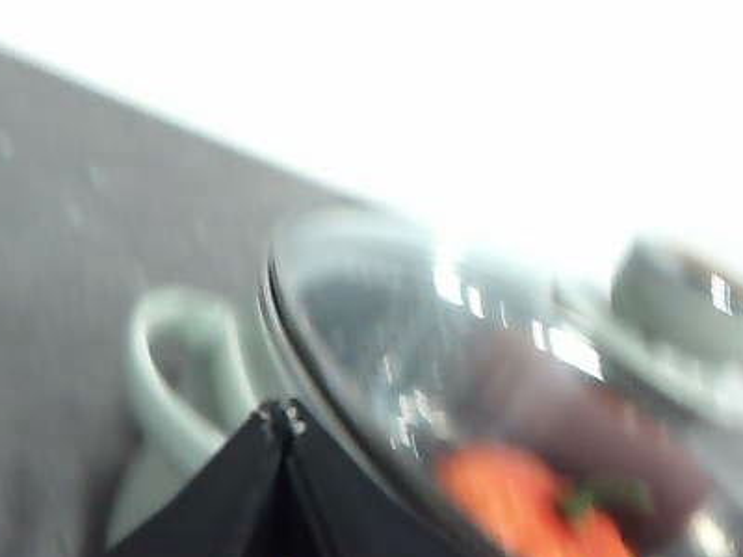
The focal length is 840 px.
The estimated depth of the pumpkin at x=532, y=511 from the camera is 11 inches.
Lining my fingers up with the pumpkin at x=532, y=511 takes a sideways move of 3 inches to the right.
